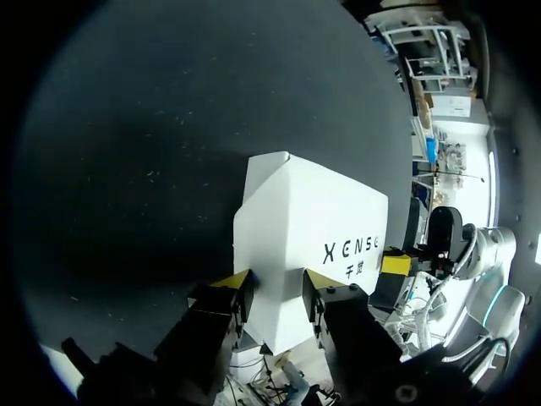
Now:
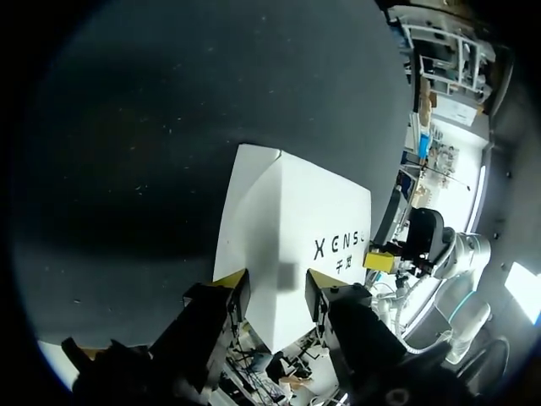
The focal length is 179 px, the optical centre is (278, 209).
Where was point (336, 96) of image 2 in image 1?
[332, 101]
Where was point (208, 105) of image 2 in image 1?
[217, 110]
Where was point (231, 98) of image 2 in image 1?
[236, 104]
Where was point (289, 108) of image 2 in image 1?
[290, 113]
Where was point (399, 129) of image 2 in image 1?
[402, 131]
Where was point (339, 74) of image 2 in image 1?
[330, 82]
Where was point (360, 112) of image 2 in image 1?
[359, 116]
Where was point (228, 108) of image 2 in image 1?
[235, 113]
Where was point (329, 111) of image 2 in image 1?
[328, 115]
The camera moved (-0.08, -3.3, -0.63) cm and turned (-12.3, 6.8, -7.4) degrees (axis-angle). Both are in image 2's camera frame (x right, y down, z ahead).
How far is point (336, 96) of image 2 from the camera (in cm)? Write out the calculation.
Same point in image 1: (332, 101)
Lens distortion: too large to triangulate
Estimated depth ≈ 17.0 cm
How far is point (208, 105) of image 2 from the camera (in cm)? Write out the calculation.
Same point in image 1: (217, 110)
Lens distortion: too large to triangulate
Estimated depth ≈ 9.2 cm
